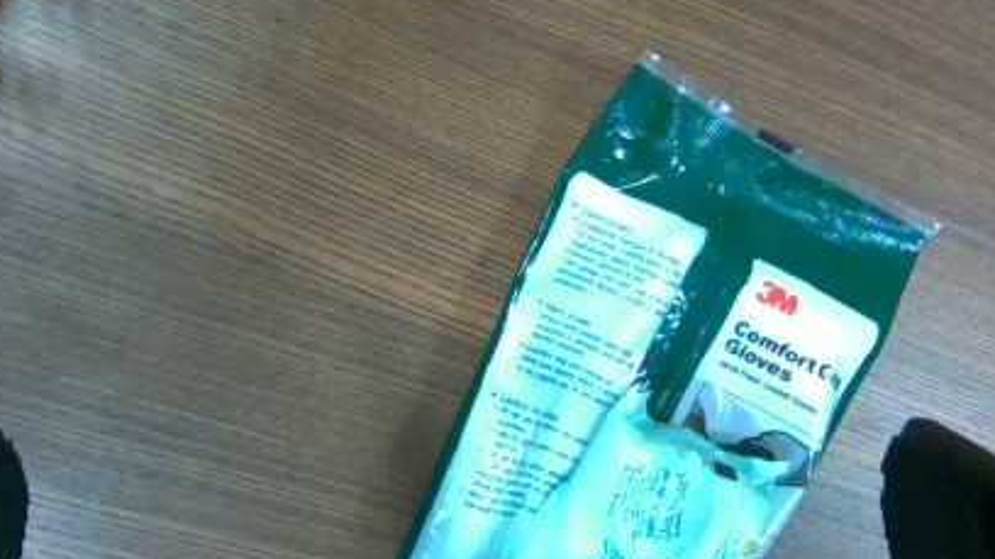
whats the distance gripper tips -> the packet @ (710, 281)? 195 mm away.
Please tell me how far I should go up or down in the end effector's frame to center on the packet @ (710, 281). Shift 76 mm down.
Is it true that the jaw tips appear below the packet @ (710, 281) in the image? Yes.
